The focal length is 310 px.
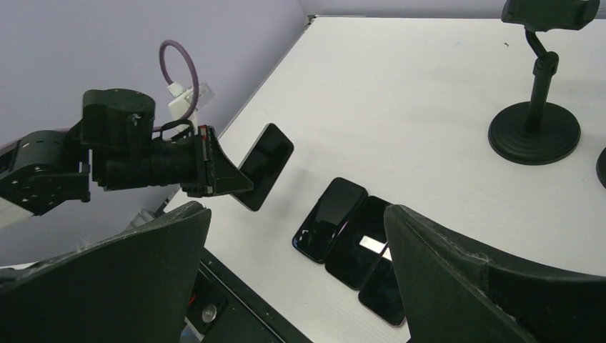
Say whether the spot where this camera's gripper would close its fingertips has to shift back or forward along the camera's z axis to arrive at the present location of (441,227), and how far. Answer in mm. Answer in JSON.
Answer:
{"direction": "back", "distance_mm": 41}

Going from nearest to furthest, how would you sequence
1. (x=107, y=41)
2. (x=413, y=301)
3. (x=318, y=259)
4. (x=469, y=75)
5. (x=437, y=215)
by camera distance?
(x=413, y=301) → (x=437, y=215) → (x=318, y=259) → (x=469, y=75) → (x=107, y=41)

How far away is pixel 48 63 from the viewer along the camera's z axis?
0.564m

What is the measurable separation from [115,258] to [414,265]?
95 millimetres

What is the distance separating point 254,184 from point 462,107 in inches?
15.39

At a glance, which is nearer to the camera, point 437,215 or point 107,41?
point 437,215

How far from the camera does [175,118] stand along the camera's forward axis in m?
0.421

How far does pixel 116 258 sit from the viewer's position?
0.254ft

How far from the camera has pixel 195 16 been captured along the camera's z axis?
0.729m

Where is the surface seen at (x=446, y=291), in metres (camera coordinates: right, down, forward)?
(0.042, 0.035, 0.088)

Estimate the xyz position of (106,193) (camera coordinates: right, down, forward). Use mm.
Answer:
(-452, 53, 710)

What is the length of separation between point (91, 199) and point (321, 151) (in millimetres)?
529

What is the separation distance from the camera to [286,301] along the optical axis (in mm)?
500

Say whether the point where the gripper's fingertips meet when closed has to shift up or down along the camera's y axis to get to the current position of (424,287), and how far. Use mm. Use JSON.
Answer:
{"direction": "down", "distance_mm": 21}

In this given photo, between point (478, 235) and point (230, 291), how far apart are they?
0.416 metres

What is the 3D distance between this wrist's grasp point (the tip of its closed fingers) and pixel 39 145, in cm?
32.8

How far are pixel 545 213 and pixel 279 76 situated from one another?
2.174 ft

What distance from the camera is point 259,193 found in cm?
51.5

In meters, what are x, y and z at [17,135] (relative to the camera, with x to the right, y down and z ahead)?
(-0.524, -0.065, 0.564)

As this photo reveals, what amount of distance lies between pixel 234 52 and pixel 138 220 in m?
0.505

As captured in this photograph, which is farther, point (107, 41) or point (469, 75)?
point (107, 41)

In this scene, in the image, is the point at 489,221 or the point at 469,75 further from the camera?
the point at 469,75

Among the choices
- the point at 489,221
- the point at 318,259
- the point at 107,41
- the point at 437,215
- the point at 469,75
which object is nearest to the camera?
the point at 489,221

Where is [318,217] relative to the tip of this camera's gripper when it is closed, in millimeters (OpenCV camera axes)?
(34, 65, 395)

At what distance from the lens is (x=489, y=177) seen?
46.3 centimetres

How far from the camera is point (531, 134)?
0.456 metres

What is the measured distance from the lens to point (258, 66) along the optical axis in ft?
2.968
